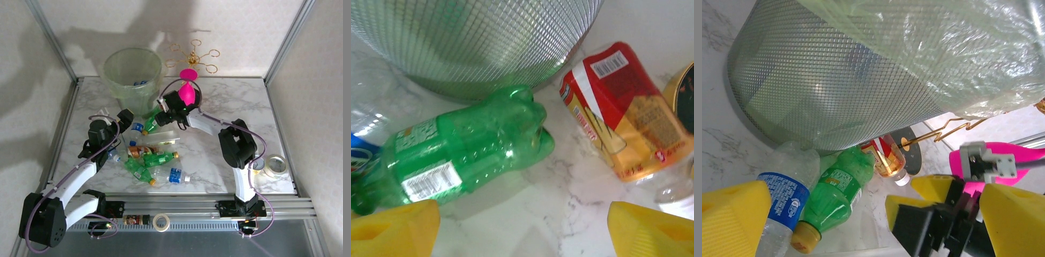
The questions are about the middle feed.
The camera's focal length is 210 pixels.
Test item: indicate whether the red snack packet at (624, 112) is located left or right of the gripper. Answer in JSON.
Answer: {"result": "right"}
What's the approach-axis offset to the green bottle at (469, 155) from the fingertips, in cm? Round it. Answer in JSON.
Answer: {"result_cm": 4}
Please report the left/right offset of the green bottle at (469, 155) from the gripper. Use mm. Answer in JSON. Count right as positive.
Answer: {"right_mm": -35}
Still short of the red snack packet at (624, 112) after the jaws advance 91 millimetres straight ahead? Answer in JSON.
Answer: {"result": false}
